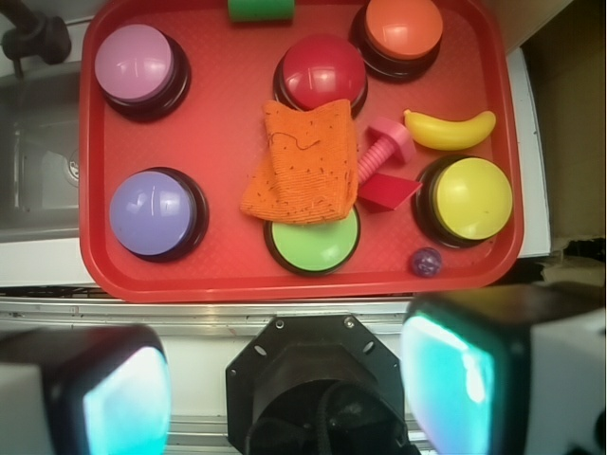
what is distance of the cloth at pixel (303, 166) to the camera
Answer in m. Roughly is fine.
0.23
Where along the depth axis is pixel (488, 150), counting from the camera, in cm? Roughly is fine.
30
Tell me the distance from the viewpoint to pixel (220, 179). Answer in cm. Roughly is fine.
29
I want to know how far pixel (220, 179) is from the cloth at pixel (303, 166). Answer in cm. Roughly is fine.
9
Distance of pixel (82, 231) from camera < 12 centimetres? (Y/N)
N.
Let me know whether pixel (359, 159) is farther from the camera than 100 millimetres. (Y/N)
Y.
